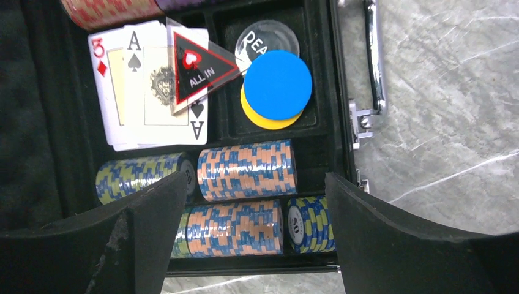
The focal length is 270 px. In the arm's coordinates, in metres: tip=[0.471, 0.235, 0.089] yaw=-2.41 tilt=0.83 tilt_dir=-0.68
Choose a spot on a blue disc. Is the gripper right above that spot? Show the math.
Blue disc: at (278, 76)
Spot straight below the gripper: (263, 171)
Offset right in the image: about 0.008 m
Offset up in the image: about 0.066 m
Image right, in the arm's axes = (cos(yaw), sin(yaw)) = (cos(-2.41), sin(-2.41)) = (-0.744, -0.668)
Image up, in the arm's axes = (-sin(yaw), cos(yaw)) = (0.668, -0.744)
Move = offset right * image right + offset up * image up = 0.008 * (-0.744, -0.668) + 0.066 * (0.668, -0.744) = (0.038, -0.054) m
Target = tip + move = (0.471, 0.235) + (0.038, -0.054) = (0.509, 0.181) m
Distance to move = sqrt(0.038^2 + (-0.054)^2) = 0.066 m
Lined up (within 0.02 m)? 0.066 >= 0.02, so no
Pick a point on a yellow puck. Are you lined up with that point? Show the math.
Yellow puck: at (264, 122)
Spot straight below the gripper: (263, 171)
Offset right in the image: about -0.004 m
Offset up in the image: about 0.033 m
Image right, in the arm's axes = (cos(yaw), sin(yaw)) = (cos(-2.41), sin(-2.41)) = (-0.744, -0.668)
Image up, in the arm's axes = (-sin(yaw), cos(yaw)) = (0.668, -0.744)
Move = offset right * image right + offset up * image up = -0.004 * (-0.744, -0.668) + 0.033 * (0.668, -0.744) = (0.025, -0.022) m
Target = tip + move = (0.471, 0.235) + (0.025, -0.022) = (0.496, 0.213) m
Distance to move = sqrt(0.025^2 + (-0.022)^2) = 0.033 m
Lined up (within 0.02 m)? 0.033 >= 0.02, so no
